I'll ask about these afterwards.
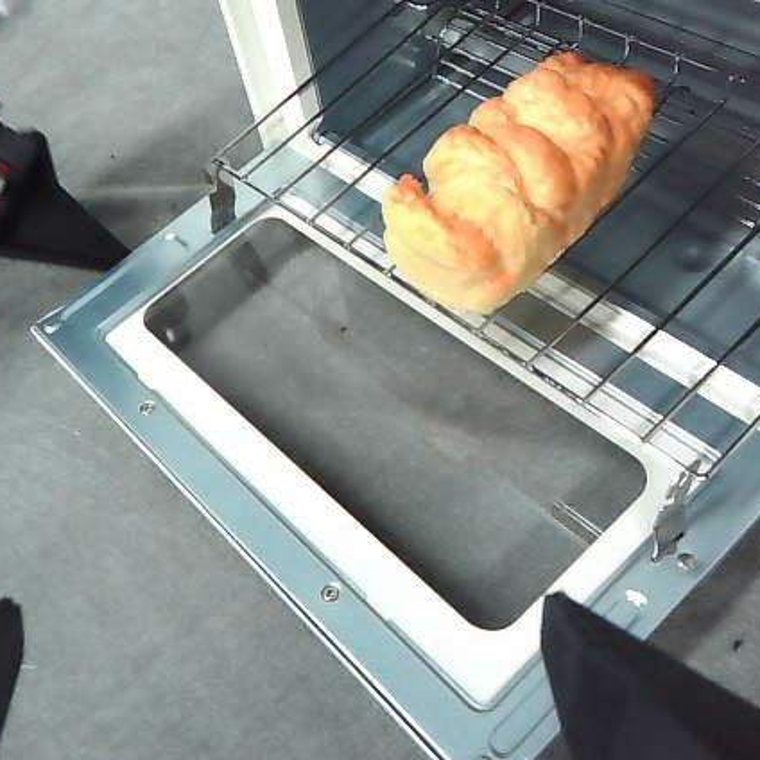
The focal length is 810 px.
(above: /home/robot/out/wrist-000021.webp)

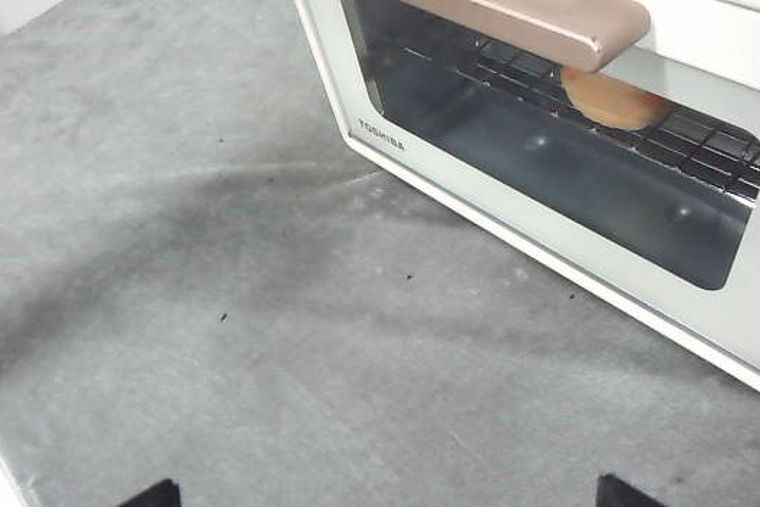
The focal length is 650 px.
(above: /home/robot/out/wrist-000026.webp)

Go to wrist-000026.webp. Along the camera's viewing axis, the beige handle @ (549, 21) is 20.0 cm out.
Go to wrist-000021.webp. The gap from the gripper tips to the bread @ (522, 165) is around 20.4 cm.
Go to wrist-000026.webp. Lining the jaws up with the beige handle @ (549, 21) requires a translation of 4.9 cm to the right and 9.2 cm up.
